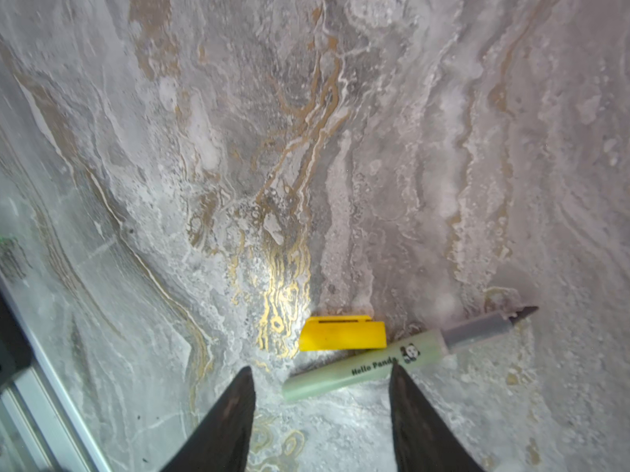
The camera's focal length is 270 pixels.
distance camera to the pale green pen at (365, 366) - 124 millimetres
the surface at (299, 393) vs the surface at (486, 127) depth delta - 23 millimetres
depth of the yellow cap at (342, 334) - 126 millimetres
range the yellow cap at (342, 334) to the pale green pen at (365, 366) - 17 millimetres
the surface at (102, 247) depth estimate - 166 millimetres
